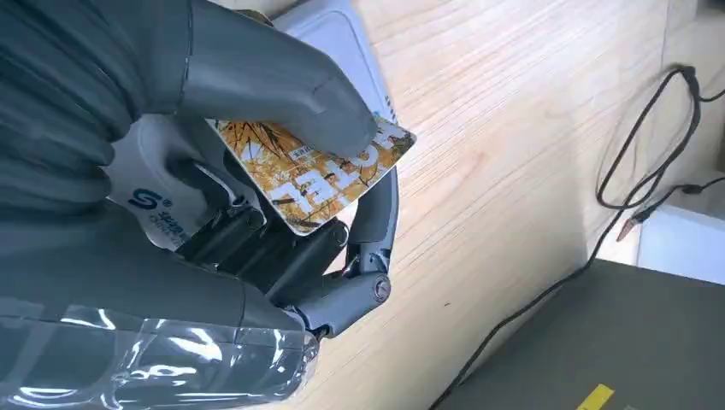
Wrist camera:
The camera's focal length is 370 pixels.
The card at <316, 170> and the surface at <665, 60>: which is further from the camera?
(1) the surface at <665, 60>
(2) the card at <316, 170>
1
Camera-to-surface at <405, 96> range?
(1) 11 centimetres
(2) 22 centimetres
2
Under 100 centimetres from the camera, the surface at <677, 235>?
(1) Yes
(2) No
1
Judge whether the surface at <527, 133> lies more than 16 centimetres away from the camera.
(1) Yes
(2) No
1
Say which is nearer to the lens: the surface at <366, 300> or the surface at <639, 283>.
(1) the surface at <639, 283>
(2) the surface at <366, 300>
2
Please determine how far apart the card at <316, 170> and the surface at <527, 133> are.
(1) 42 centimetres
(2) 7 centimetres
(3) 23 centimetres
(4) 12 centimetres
3
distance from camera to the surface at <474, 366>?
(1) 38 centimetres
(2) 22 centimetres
1
